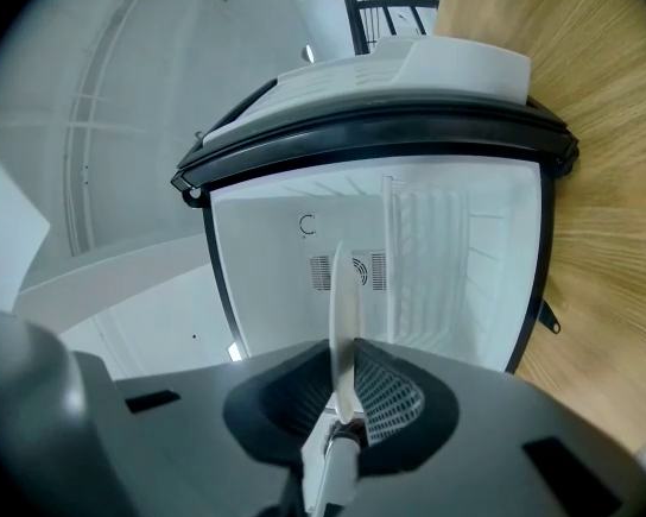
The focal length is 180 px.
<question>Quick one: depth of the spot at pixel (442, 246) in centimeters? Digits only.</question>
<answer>32.0</answer>
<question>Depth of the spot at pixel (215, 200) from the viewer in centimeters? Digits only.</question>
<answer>22.7</answer>
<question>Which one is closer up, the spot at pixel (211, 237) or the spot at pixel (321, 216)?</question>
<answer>spot at pixel (211, 237)</answer>
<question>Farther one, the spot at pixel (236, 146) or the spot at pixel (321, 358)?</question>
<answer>spot at pixel (236, 146)</answer>
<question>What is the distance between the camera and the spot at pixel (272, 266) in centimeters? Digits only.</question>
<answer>34.8</answer>
